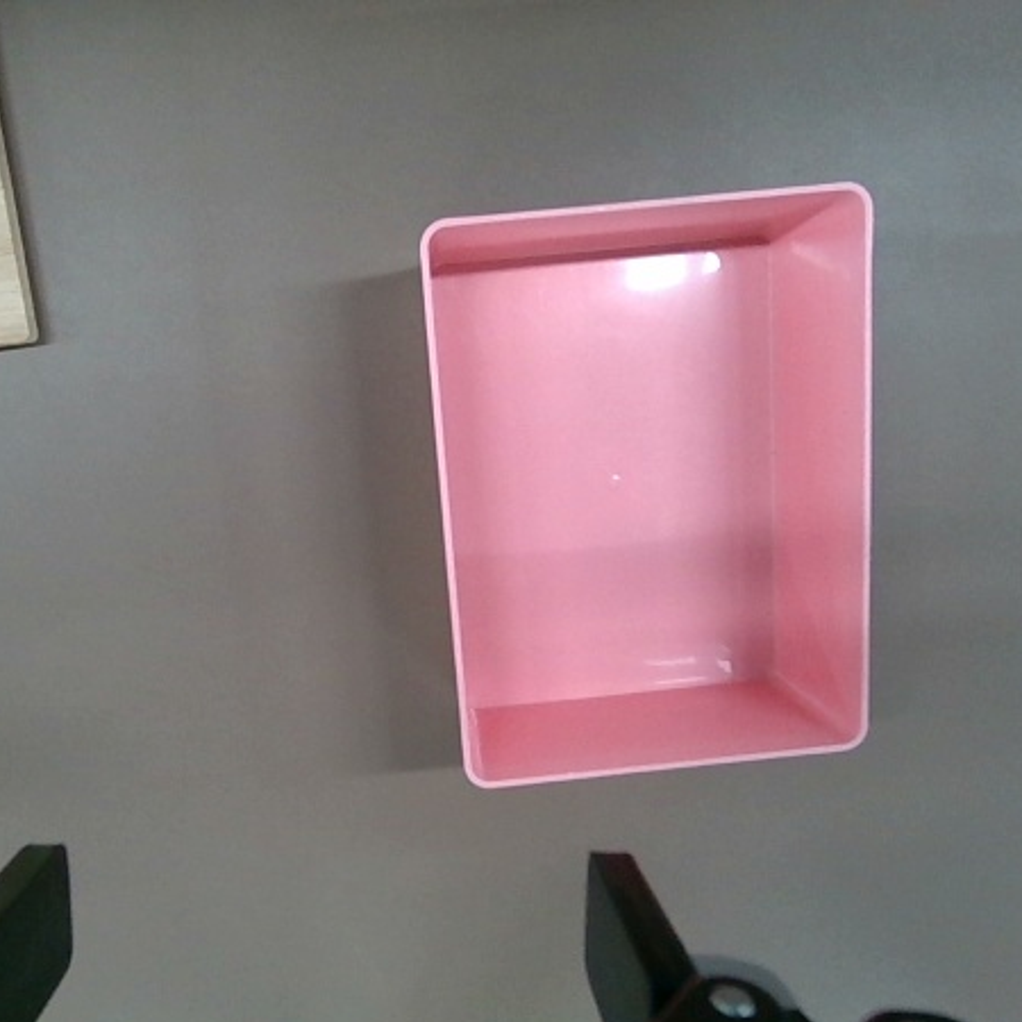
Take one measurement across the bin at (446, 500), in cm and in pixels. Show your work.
True span ≈ 25.5 cm
Edge pixels: (442, 506), (870, 468)
Apparent span = √((870 − 442)² + (506 − 468)²) = 430 px
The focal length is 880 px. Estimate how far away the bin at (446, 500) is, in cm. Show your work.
Depth = focal length × true span ÷ apparent span = 880 × 25.5 ÷ 430 = 52.2 cm
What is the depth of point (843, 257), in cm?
49.0
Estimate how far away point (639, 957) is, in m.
0.116
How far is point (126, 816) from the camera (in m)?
0.622
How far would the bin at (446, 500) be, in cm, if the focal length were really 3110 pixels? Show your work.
Depth = focal length × true span ÷ apparent span = 3110 × 25.5 ÷ 430 = 184.4 cm
